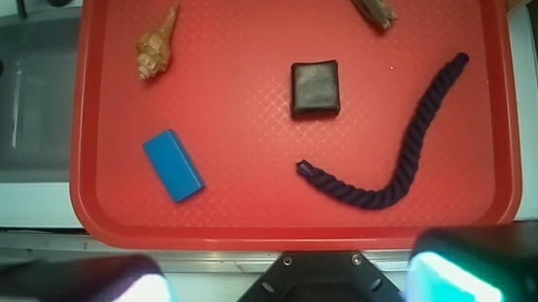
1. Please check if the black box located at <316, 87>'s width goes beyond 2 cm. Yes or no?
yes
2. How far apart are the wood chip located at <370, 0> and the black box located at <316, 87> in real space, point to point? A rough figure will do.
around 10 cm
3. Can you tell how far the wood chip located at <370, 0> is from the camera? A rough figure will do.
around 30 cm
